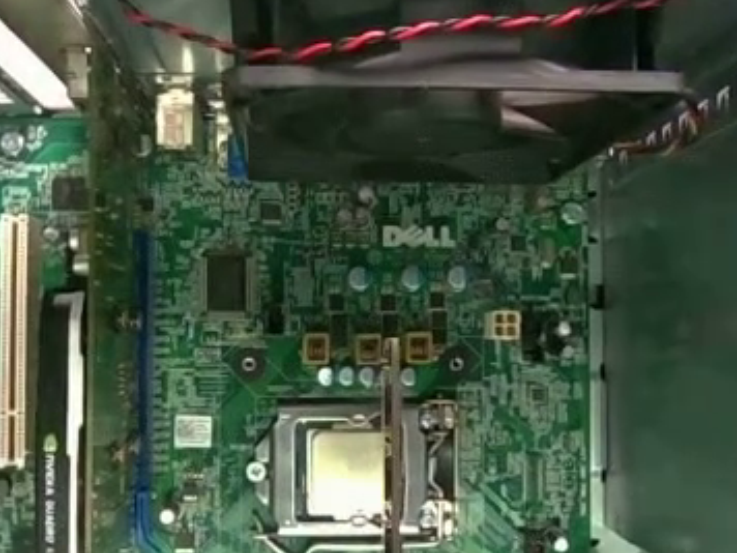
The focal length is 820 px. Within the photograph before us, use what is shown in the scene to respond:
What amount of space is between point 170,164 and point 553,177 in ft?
0.449

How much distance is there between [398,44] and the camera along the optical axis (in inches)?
6.20

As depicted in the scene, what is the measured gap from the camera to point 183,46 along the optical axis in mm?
230

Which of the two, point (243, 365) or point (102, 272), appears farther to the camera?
point (243, 365)

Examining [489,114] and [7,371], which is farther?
[7,371]

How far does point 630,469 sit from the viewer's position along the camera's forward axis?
287 millimetres

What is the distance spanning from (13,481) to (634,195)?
0.239 meters

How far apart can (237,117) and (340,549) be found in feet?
0.534

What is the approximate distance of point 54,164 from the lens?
0.964 ft

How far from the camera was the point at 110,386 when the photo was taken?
0.237 metres

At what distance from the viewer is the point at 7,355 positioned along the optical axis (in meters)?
0.273

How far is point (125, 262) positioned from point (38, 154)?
2.79 inches

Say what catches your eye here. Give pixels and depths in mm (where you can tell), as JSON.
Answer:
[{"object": "black fan", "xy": [452, 104]}, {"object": "ram", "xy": [392, 479]}, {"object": "processor socket", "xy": [346, 475], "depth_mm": 287}]

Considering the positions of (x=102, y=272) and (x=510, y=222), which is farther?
(x=510, y=222)

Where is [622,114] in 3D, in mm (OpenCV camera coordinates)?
(56, -36, 187)

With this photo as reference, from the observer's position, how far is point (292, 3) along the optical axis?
0.161 meters

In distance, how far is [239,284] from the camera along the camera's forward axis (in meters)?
0.295

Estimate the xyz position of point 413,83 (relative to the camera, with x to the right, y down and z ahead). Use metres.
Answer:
(0.008, -0.037, 0.159)
